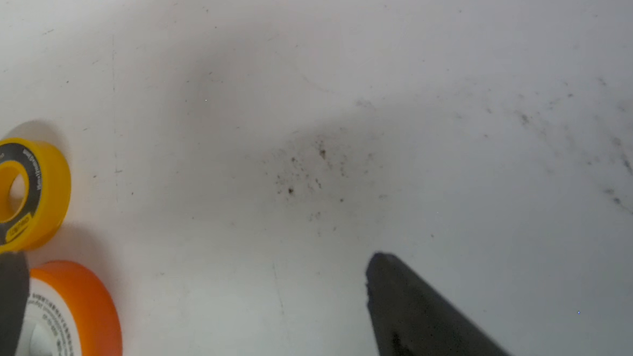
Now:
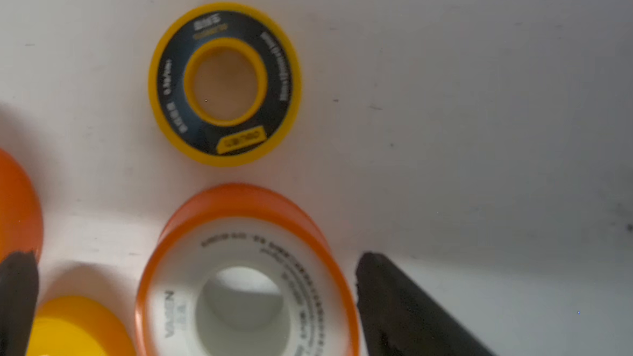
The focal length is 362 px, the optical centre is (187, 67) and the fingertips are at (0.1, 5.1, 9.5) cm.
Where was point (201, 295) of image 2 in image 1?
out of view
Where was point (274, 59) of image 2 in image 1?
[31, 164]
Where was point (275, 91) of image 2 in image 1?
[34, 185]
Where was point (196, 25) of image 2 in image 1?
out of view
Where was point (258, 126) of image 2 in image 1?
[27, 213]
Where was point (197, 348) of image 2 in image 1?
out of view
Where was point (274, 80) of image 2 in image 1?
[32, 178]
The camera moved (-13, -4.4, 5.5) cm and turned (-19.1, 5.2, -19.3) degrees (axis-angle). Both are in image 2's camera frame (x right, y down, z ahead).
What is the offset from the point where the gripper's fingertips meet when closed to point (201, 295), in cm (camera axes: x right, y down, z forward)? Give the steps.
In image 1: out of view, so can't triangulate
Depth ≈ 13.8 cm
Right of the camera ≈ 0.5 cm
Down from the camera ≈ 8.1 cm
From the fingertips = (right, down, depth) - fingertips = (0.5, 8.1, 13.8) - (0.1, 5.1, 9.5) = (0.4, 3.0, 4.3) cm
Is that point where the fingertips would close? no
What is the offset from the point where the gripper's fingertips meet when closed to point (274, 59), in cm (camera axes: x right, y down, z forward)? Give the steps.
In image 1: (31, 164)
Lens distortion: small
With the camera's turn undone = (31, 164) rotated by (19.1, -5.2, 19.3) degrees = (-12, -20)
Shift in x = -12 - 274 = -286 px
Pixels from centre = -12 - 187 = -199 px
Depth = (focal length * move right - pixels from centre * move ahead) / shift = (362 * (-13) - (-199) * 5.5) / (-286) = (-4706 - (-1094.5)) / (-286) = -3611.5 / (-286) = 12.6 cm
Right of the camera = (x - centre x) * depth / focal length = (274 - 187) * 12.6 / 362 = 3.0 cm
Down from the camera = (y - centre y) * depth / focal length = (59 - 67) * 12.6 / 362 = -0.3 cm
From the fingertips = (right, down, depth) - fingertips = (3.0, -0.3, 12.6) - (0.1, 5.1, 9.5) = (2.9, -5.4, 3.1) cm
Is that point where the fingertips would close? no
